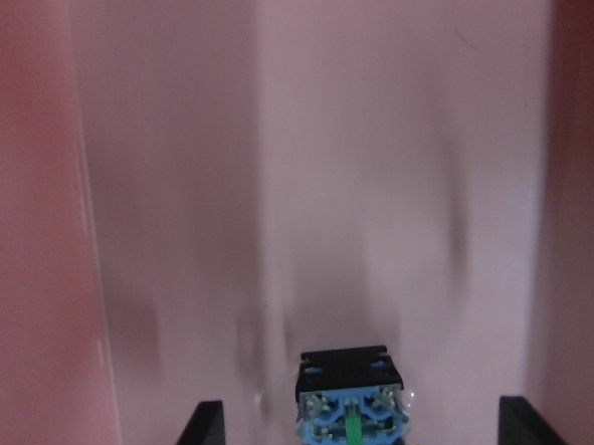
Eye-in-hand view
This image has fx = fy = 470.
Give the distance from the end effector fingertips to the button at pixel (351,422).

12 millimeters

